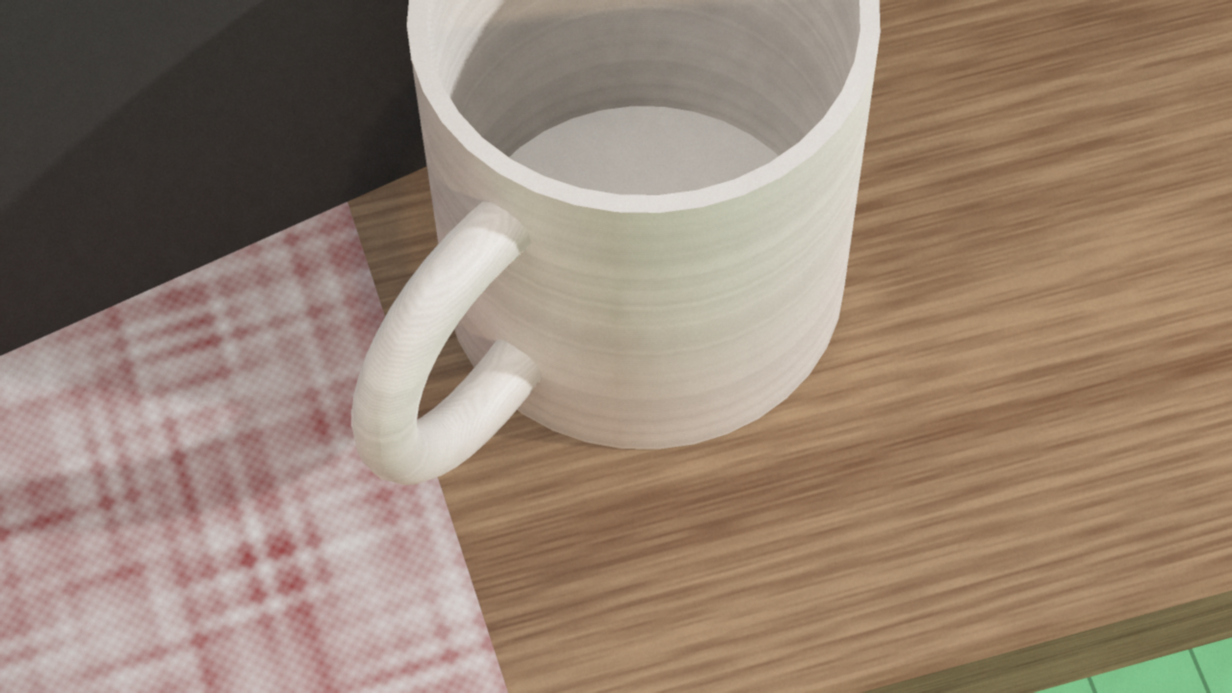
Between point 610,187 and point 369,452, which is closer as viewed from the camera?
point 369,452

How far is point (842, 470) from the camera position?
422 millimetres

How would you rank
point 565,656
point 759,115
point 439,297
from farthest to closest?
1. point 759,115
2. point 565,656
3. point 439,297

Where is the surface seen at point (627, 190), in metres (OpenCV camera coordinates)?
(0.002, -0.029, 0.445)

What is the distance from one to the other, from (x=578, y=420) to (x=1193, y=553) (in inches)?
4.23

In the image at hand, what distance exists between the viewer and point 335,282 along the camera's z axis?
0.441 meters

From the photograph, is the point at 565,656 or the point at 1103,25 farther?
the point at 1103,25

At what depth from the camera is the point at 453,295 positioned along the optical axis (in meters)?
0.361

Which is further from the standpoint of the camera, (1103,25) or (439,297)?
(1103,25)

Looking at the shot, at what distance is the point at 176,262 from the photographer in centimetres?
43.7

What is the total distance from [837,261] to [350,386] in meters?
0.090

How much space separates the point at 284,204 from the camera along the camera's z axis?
439 mm

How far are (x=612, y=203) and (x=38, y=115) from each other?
97mm

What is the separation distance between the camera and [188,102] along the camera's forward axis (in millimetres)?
401

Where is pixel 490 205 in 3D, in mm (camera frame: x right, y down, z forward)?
(-19, -21, 368)

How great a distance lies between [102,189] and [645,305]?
0.321 ft

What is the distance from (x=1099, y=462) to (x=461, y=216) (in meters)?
0.122

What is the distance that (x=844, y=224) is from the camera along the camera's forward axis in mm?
398

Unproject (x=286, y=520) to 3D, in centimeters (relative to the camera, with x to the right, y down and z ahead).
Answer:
(-5.7, 3.0, 41.8)

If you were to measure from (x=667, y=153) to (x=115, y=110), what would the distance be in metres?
0.106

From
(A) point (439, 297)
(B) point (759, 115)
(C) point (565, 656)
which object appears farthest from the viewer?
(B) point (759, 115)

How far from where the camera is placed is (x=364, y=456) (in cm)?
37.6

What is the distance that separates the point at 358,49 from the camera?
1.354ft
